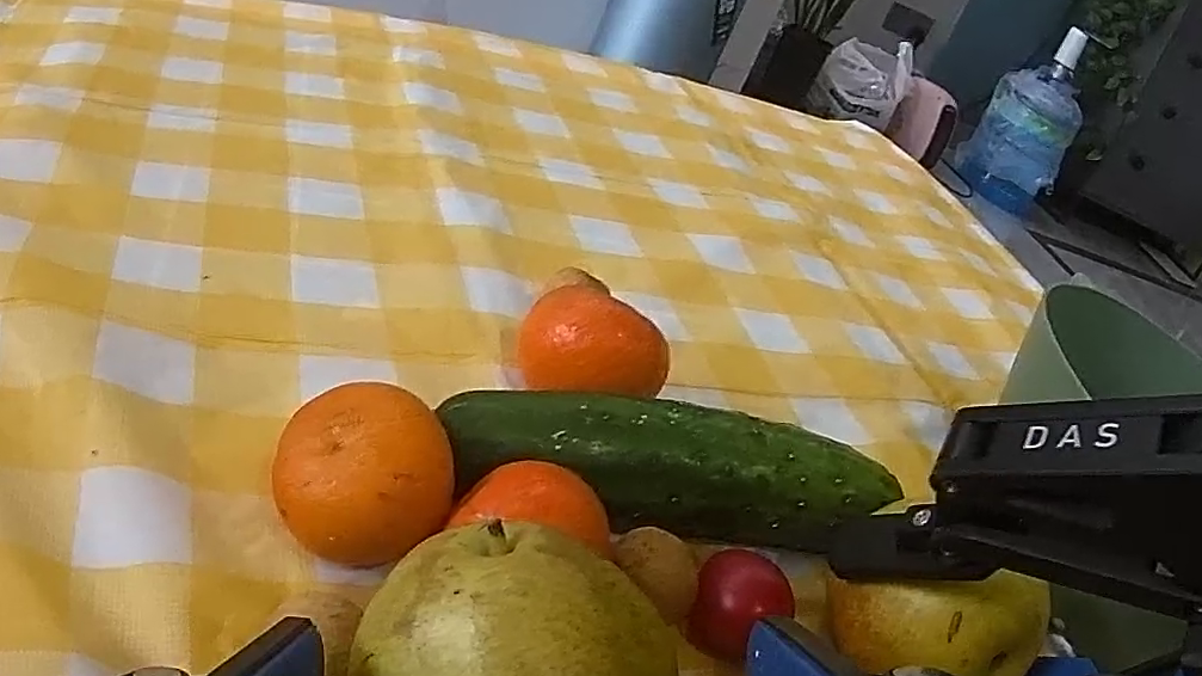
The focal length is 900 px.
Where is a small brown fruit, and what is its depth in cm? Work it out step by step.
Pixel: (665, 558)
Edges: (631, 530), (693, 603)
Span in the image = √((693 - 631)² + (603 - 530)²) = 96 px
True span ≈ 2.5 cm
Distance from the camera = focal length · true span / span in the image = 900 · 2.5 / 96 = 23.4 cm
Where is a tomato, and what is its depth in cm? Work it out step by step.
Pixel: (739, 584)
Edges: (692, 639), (775, 564)
Span in the image = √((775 - 692)² + (639 - 564)²) = 112 px
True span ≈ 3.0 cm
Distance from the camera = focal length · true span / span in the image = 900 · 3.0 / 112 = 24.1 cm
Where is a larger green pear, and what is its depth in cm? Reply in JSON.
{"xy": [513, 670], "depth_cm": 14.0}
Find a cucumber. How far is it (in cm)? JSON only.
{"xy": [698, 471], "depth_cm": 24.2}
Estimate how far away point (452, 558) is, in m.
0.157
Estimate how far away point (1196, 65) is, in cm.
206.6
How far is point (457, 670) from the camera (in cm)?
14.1
